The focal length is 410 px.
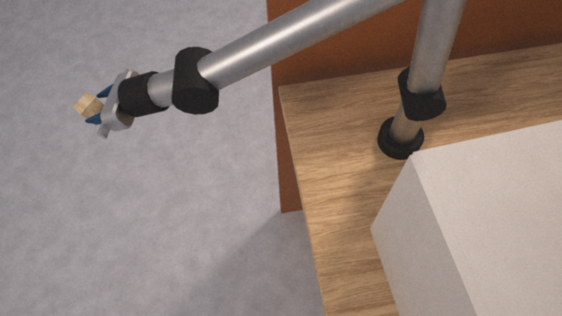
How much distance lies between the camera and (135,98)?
0.605 metres

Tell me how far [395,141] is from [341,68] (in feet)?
0.763

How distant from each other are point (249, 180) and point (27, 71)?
1.303 metres

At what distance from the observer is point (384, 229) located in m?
0.663

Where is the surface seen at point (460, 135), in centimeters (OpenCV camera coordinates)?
(36.4, -4.5, 83.8)

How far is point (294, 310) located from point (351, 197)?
35.25 inches

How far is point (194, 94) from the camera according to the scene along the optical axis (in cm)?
56.2

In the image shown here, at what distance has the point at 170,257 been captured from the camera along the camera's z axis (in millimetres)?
1628

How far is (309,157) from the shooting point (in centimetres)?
82.3

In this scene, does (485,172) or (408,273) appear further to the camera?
(408,273)

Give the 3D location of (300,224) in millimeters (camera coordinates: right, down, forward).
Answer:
(78, 270, 1679)

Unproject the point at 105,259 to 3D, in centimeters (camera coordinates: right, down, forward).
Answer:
(-69.7, 40.1, 163.1)

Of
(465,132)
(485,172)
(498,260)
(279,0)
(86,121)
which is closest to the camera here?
(498,260)

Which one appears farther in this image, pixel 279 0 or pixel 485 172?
pixel 279 0

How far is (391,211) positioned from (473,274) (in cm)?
18.9

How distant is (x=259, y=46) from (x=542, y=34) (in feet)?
2.518

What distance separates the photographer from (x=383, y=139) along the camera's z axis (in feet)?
2.622

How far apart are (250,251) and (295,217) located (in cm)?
22.8

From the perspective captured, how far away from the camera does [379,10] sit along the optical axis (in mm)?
486

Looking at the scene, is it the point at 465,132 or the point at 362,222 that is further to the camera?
the point at 465,132

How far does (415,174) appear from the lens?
494 millimetres

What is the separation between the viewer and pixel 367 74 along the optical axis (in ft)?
3.004

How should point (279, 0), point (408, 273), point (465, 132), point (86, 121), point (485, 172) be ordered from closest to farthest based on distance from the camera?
point (485, 172), point (408, 273), point (86, 121), point (279, 0), point (465, 132)
